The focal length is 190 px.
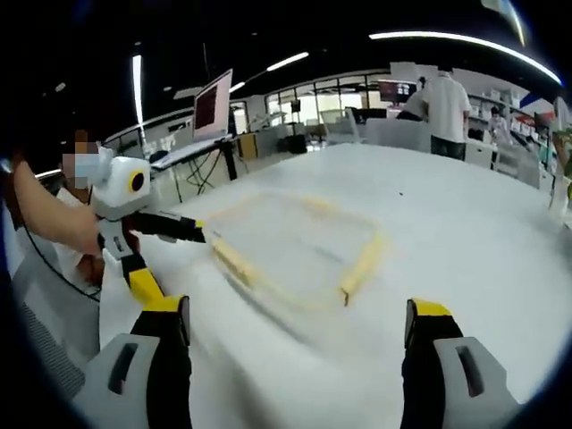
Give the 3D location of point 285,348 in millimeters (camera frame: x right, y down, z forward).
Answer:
(-7, 114, 137)

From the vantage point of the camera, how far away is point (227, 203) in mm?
443

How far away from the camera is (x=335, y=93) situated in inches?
175.20

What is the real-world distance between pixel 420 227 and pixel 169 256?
423 mm

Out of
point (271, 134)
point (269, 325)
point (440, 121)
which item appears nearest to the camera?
point (269, 325)

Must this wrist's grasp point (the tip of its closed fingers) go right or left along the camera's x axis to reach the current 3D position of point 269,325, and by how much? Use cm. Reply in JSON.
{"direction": "left", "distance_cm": 3.4}

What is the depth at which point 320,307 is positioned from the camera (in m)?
0.172

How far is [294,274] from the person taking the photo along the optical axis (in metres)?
0.217

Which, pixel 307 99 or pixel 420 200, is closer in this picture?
pixel 420 200

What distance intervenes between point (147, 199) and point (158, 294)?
0.140 m

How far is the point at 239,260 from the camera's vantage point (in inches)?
5.55

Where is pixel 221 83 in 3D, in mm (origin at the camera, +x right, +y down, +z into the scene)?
(-255, -475, 512)

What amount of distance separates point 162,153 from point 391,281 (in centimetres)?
87.7

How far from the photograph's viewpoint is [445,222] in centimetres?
25.0

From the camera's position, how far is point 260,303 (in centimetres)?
18.5

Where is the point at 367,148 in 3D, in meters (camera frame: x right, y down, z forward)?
(0.363, -0.335, 0.829)

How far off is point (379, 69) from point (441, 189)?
5385 mm

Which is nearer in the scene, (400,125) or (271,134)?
(400,125)

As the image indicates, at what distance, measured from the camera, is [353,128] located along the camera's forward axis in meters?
1.801

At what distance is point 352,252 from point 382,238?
0.183 ft

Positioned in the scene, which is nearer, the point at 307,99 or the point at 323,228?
the point at 323,228

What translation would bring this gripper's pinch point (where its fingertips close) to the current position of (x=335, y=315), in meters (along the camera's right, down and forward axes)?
(0.029, 0.038, 0.032)

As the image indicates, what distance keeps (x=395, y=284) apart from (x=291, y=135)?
202.45 inches

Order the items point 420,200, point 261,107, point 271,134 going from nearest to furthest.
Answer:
point 420,200 → point 271,134 → point 261,107

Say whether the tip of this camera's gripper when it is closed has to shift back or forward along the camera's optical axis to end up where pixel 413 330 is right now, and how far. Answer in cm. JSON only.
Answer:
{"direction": "back", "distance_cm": 6.3}

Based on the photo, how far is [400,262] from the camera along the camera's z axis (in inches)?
7.99

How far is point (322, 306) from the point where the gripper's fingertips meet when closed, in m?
0.059
